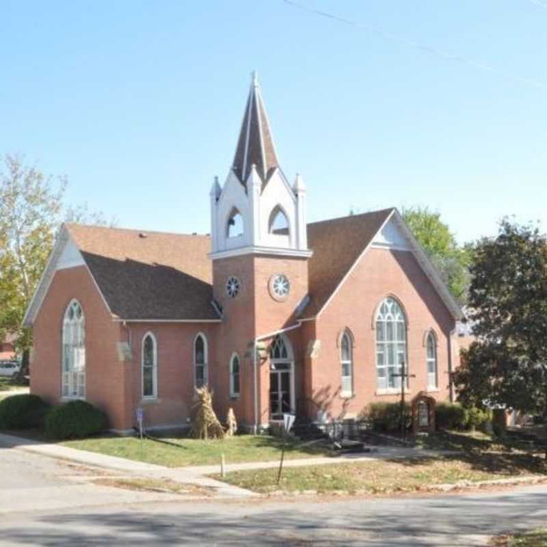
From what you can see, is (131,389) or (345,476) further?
(131,389)

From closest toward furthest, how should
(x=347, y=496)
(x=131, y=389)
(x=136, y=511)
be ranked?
(x=136, y=511) → (x=347, y=496) → (x=131, y=389)

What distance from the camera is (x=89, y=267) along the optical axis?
33.5m

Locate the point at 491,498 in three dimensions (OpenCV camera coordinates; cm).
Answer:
(593, 611, 2350)

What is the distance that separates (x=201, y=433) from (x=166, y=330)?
4335 mm

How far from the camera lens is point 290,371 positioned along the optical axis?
34125mm

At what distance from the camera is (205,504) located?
64.8ft

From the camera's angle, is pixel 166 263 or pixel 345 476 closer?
pixel 345 476

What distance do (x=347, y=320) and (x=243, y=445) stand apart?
25.3ft

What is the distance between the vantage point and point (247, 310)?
3334 cm

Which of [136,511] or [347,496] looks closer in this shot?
[136,511]

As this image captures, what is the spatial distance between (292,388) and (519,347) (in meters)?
8.97

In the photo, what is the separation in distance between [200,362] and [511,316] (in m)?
12.4

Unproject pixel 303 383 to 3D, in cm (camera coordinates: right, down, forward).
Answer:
(117, 433, 3416)

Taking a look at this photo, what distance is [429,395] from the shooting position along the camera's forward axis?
37.8m

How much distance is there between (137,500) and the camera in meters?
19.9

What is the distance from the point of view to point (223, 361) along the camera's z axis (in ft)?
113

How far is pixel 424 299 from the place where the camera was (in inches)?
1521

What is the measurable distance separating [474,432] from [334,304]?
9280mm

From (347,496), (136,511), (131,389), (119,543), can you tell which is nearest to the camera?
(119,543)

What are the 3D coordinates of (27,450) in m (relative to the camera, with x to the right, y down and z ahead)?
(-8.31, 5.96, 29.22)

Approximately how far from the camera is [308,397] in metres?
33.8

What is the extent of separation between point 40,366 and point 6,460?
35.8 ft
